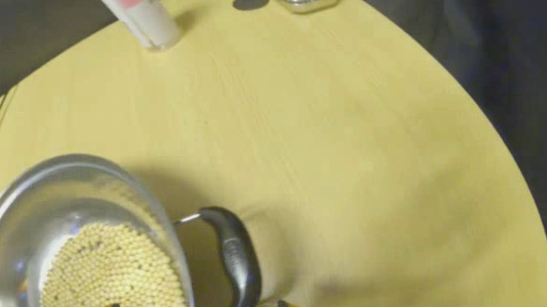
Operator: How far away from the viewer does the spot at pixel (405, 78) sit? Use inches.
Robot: about 12 inches
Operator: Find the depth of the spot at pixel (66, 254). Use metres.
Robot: about 0.25 metres
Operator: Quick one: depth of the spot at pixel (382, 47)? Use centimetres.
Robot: about 32 centimetres
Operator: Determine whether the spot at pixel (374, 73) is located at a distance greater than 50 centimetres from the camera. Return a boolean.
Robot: false
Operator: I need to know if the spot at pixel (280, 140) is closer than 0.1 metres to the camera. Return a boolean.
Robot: false
